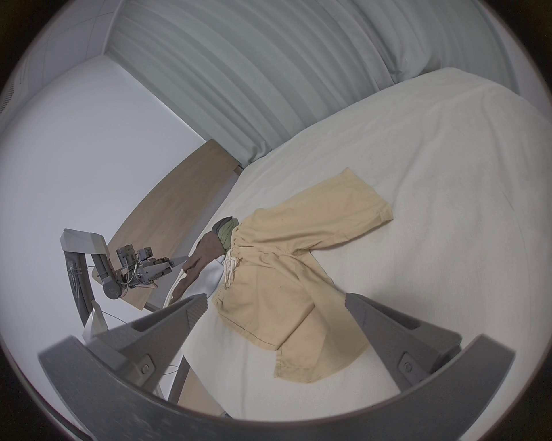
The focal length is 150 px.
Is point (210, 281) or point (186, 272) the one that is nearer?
point (210, 281)

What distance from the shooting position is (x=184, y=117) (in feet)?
3.614

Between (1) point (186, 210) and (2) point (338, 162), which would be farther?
(1) point (186, 210)

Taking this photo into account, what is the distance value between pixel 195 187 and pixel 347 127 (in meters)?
1.120

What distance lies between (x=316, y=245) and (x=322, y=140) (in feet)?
1.972

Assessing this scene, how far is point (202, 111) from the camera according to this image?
1063 millimetres

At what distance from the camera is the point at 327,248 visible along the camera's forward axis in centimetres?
26.9

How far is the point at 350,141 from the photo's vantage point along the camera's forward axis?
1.543ft

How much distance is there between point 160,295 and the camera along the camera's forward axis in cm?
75.9

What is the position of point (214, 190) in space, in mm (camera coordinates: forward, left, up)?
(1210, 520, 272)

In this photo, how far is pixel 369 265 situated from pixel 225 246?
1.668 feet

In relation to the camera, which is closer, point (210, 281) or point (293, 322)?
point (293, 322)

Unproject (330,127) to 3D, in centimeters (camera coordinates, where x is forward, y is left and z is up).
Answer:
(71.5, -31.1, 52.8)

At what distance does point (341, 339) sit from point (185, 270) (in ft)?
2.242

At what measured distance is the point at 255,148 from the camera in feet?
4.256

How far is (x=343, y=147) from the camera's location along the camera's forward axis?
1.564 ft

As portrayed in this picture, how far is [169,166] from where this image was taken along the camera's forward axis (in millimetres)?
1036

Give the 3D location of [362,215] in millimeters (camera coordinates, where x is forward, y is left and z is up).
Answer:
(233, -151, 11)

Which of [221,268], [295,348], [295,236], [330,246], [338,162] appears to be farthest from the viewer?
[221,268]

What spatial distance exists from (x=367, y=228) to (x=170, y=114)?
1.793m

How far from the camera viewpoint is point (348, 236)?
23.7 centimetres

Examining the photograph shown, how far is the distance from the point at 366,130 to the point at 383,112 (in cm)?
15.6

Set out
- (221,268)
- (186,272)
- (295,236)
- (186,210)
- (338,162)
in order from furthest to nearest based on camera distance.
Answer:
(186,210)
(186,272)
(221,268)
(338,162)
(295,236)
